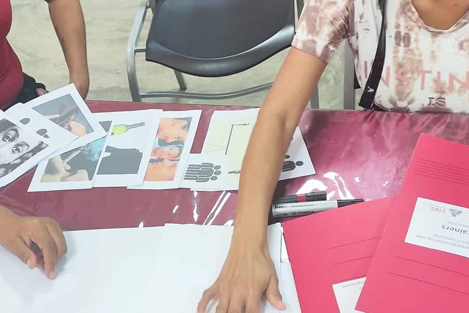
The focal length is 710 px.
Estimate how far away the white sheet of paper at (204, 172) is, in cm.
115.4
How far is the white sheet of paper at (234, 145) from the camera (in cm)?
119.8
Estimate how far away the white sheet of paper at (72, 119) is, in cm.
138.2
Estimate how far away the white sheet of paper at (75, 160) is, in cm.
123.9
